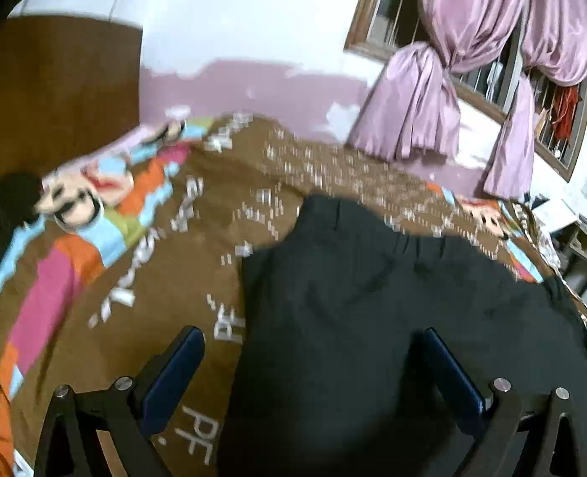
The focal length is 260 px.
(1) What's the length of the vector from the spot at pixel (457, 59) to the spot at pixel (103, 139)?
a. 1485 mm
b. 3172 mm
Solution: a
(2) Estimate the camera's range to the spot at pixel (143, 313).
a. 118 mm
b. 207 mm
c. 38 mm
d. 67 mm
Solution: b
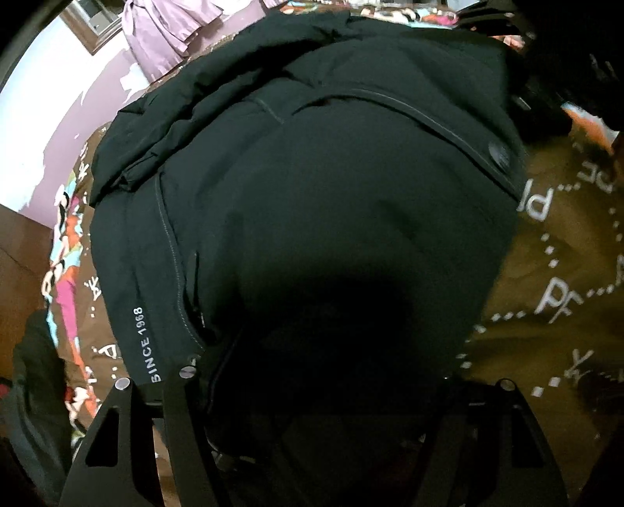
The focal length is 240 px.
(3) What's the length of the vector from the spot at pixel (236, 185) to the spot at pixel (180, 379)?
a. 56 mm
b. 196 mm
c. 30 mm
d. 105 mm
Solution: d
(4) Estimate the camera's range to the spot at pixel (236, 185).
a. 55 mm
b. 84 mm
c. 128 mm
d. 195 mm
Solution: c
